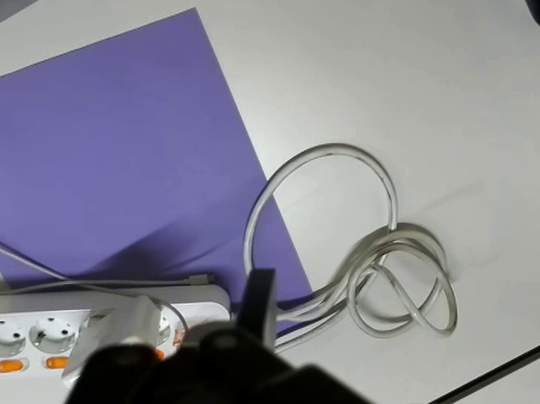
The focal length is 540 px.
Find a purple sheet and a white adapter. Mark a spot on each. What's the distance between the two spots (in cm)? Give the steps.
Purple sheet: pixel (98, 153), depth ≈ 47.6 cm
White adapter: pixel (115, 332), depth ≈ 44.7 cm
Difference across the image ≈ 15.3 cm
Depth difference = 47.6 − 44.7 = 2.9 cm
Straight-line distance = √(difference across the image² + depth difference²) = √(15.3² + 2.9²) = 15.6 cm
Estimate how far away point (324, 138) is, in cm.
50.5
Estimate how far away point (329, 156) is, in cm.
51.3
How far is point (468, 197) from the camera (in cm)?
55.5
